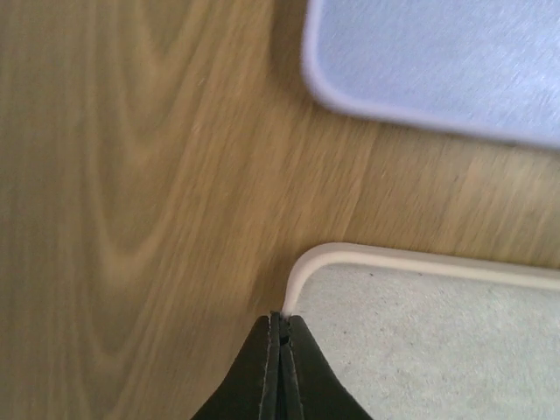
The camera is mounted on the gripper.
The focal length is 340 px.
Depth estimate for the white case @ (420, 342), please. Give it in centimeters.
10.6 cm
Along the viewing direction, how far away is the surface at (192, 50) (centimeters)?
9.1 cm
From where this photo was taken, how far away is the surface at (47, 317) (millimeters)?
111 mm
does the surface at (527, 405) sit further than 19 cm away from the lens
Nope
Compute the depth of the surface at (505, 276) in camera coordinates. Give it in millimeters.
98 mm
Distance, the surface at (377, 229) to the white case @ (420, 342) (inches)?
1.5 in
